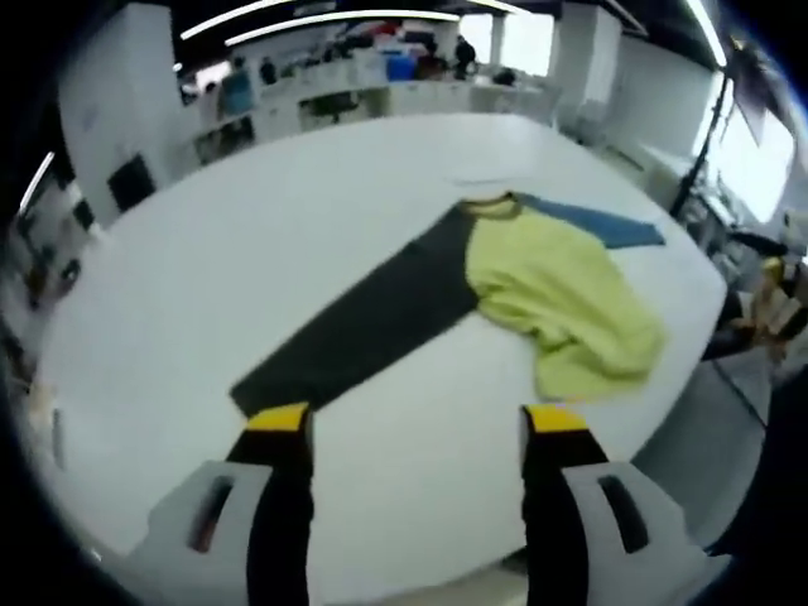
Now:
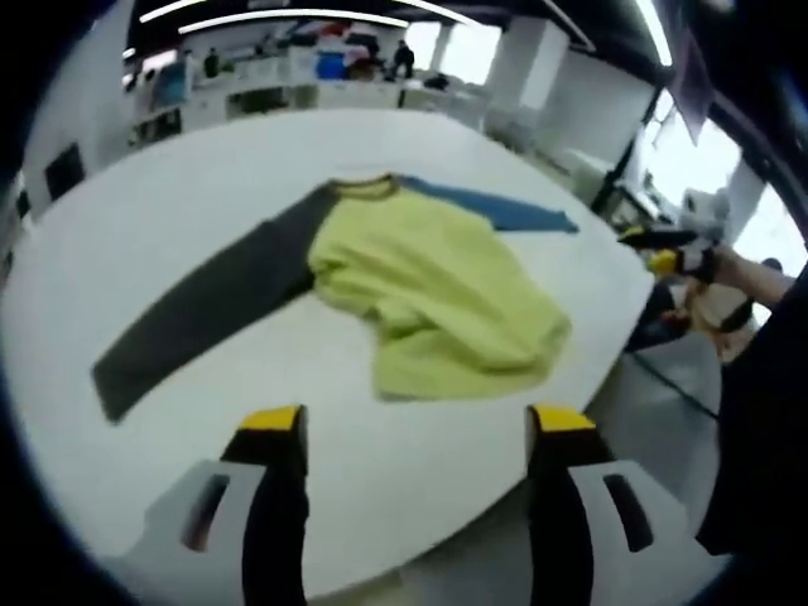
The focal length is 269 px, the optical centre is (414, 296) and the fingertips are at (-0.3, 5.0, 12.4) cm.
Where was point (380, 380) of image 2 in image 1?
[542, 386]
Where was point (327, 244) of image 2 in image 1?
[483, 268]
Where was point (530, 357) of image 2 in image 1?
[638, 365]
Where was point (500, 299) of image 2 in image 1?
[617, 315]
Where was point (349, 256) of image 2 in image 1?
[503, 280]
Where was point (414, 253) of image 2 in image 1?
[552, 274]
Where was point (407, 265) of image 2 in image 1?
[547, 286]
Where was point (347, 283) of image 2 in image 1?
[507, 305]
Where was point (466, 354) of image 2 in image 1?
[597, 363]
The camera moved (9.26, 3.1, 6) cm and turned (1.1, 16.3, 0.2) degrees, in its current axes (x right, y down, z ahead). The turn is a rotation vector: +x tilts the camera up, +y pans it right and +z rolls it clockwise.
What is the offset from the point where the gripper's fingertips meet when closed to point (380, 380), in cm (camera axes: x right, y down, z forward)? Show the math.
Same point in image 1: (542, 386)
Lens distortion: too large to triangulate
Depth by eye ≈ 23.0 cm
Right of the camera ≈ -3.0 cm
Down from the camera ≈ 7.5 cm
From the fingertips = (right, down, depth) − fingertips = (-3.0, 7.5, 23.0) − (-0.3, 5.0, 12.4) = (-2.7, 2.5, 10.6) cm
Would closing now pinch that exact spot? no
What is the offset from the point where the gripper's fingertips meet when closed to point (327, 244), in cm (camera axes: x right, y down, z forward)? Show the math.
Same point in image 1: (483, 268)
Lens distortion: small
Corrected for the turn = (483, 268) rotated by (-1.1, -16.3, -0.2) degrees = (405, 274)
Shift in x = 405 − 327 = 78 px
Pixels from centre = 405 − 414 = -9 px
Depth = (focal length × move right − pixels from centre × move ahead) ÷ shift = (269 × 9.26 − (-9) × 6) ÷ 78 = (2490.94 − (-54)) ÷ 78 = 2544.94 ÷ 78 = 32.6 cm
Right of the camera ≈ -11.1 cm
Down from the camera ≈ -6.6 cm
From the fingertips = (right, down, depth) − fingertips = (-11.1, -6.6, 32.6) − (-0.3, 5.0, 12.4) = (-10.8, -11.6, 20.2) cm
Would closing now pinch that exact spot? no
